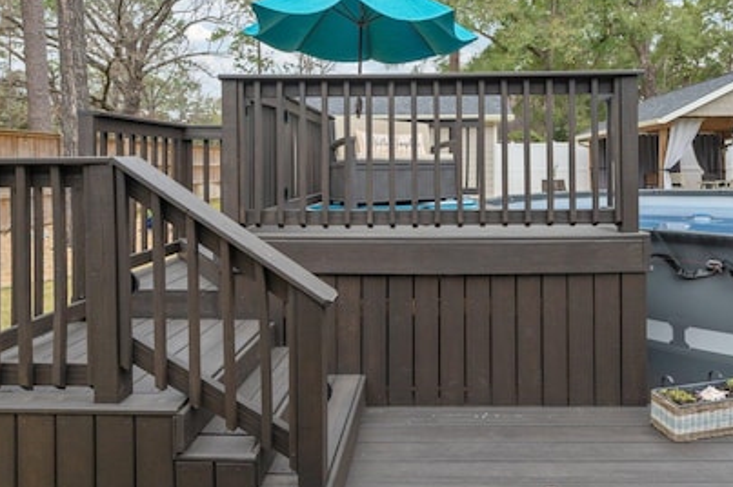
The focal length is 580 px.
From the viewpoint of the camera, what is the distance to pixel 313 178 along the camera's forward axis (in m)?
5.06

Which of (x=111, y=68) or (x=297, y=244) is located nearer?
(x=297, y=244)

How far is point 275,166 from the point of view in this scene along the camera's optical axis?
11.7 ft

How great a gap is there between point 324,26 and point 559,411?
345 centimetres

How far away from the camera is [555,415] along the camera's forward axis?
298 cm

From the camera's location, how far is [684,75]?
21.4 m

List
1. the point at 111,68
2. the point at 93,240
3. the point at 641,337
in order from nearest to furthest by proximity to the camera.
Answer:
1. the point at 93,240
2. the point at 641,337
3. the point at 111,68

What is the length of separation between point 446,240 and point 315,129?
2.39 metres

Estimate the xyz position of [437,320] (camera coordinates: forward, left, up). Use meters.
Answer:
(3.13, -0.38, -0.40)

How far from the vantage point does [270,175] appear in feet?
11.6

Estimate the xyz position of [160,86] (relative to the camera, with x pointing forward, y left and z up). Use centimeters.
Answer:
(1870, 643, 501)

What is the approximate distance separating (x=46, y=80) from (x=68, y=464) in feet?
27.8

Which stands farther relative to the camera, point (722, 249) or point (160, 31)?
point (160, 31)

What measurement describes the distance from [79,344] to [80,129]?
3.65ft

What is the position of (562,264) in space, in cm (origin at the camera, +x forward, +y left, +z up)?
(298, -103, -11)

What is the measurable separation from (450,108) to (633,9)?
404 inches

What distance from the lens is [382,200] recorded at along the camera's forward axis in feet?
17.5

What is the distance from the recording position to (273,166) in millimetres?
3568

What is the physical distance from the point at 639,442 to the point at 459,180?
152 centimetres

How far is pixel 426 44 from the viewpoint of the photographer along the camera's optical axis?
4.86 meters

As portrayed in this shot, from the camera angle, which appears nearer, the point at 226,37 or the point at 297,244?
the point at 297,244

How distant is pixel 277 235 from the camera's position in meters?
3.17

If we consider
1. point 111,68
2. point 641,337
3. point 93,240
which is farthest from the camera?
point 111,68
